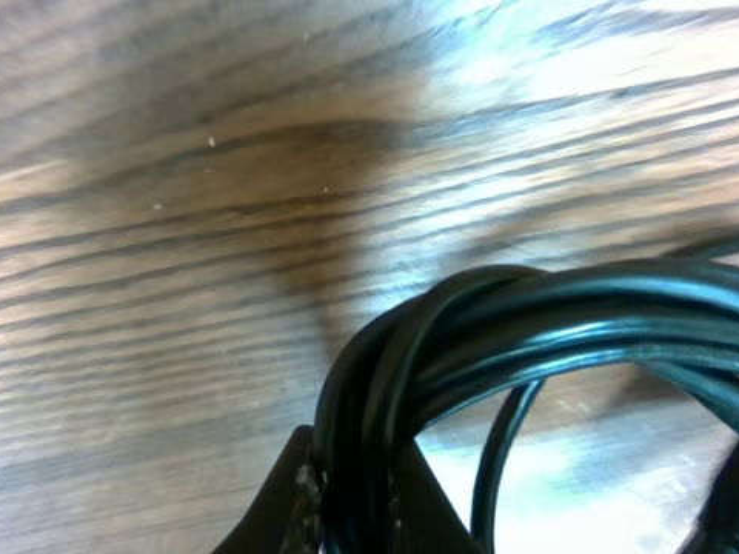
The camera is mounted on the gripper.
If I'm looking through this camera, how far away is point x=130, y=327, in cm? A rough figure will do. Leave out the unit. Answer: 12
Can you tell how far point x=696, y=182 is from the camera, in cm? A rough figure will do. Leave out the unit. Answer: 11
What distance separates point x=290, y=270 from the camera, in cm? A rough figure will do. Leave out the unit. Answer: 12
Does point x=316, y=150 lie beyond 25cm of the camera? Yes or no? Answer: no
